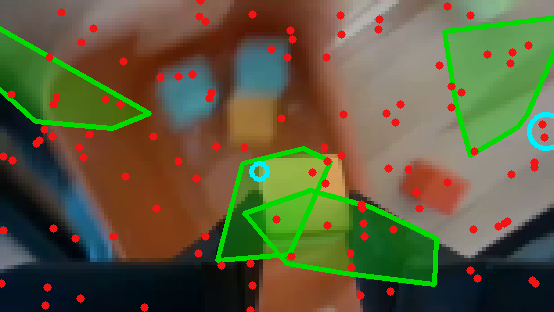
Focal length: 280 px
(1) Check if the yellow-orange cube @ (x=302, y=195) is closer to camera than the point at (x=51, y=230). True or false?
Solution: True
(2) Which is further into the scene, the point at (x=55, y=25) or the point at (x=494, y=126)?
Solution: point at (x=494, y=126)
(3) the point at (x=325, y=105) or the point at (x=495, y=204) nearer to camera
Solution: point at (x=325, y=105)
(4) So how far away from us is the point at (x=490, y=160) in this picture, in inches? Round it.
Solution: 10
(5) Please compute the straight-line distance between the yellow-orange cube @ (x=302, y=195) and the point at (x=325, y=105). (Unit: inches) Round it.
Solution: 5
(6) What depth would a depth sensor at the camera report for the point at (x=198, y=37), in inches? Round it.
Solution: 8
